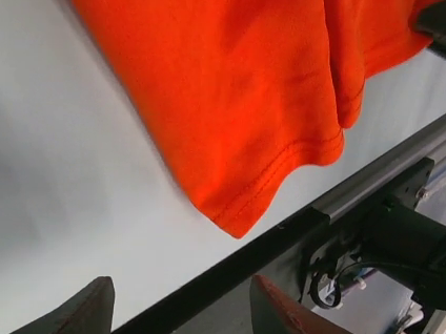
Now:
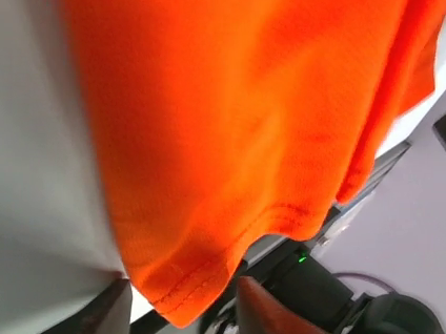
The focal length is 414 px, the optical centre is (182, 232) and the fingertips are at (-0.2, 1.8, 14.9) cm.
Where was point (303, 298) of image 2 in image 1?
[395, 241]
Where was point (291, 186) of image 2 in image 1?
[298, 123]
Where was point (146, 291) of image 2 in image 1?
[205, 210]
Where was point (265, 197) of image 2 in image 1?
[280, 137]
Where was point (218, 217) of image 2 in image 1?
[240, 157]
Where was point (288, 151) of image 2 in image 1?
[282, 97]
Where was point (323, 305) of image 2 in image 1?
[419, 244]
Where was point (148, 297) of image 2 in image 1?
[208, 215]
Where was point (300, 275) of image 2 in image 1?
[392, 222]
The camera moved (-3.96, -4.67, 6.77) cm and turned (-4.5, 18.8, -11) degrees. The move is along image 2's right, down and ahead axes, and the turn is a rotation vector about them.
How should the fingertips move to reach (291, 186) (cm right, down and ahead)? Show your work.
Same point in image 1: (298, 123)
Lens distortion: small
With the camera's turn undone = (298, 123) rotated by (4.5, -18.8, 11) degrees = (182, 104)
Parallax in x = 182 − 291 = -109 px
Pixels from centre = 182 − 182 = 0 px
Depth = (focal length × move right − pixels from centre × move ahead) ÷ parallax = (414 × (-3.96) − 0 × 6.77) ÷ (-109) = (-1639.44 − 0) ÷ (-109) = -1639.44 ÷ (-109) = 15.0 cm
Right of the camera = (x − centre x) × depth ÷ focal length = (291 − 182) × 15.0 ÷ 414 = 3.9 cm
Down from the camera = (y − centre y) × depth ÷ focal length = (186 − 232) × 15.0 ÷ 414 = -1.7 cm
From the fingertips = (right, down, depth) − fingertips = (3.9, -1.7, 15.0) − (-0.2, 1.8, 14.9) = (4.1, -3.5, 0.1) cm
Would the fingertips close on that exact spot? no
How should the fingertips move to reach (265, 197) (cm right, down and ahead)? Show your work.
Same point in image 1: (280, 137)
Lens distortion: small
With the camera's turn undone = (280, 137) rotated by (4.5, -18.8, 11) degrees = (163, 113)
Parallax in x = 163 − 265 = -102 px
Pixels from centre = 163 − 182 = -19 px
Depth = (focal length × move right − pixels from centre × move ahead) ÷ parallax = (414 × (-3.96) − (-19) × 6.77) ÷ (-102) = (-1639.44 − (-128.63)) ÷ (-102) = -1510.81 ÷ (-102) = 14.8 cm
Right of the camera = (x − centre x) × depth ÷ focal length = (265 − 182) × 14.8 ÷ 414 = 3.0 cm
Down from the camera = (y − centre y) × depth ÷ focal length = (197 − 232) × 14.8 ÷ 414 = -1.3 cm
From the fingertips = (right, down, depth) − fingertips = (3.0, -1.3, 14.8) − (-0.2, 1.8, 14.9) = (3.2, -3.1, -0.1) cm
Would the fingertips close on that exact spot? no
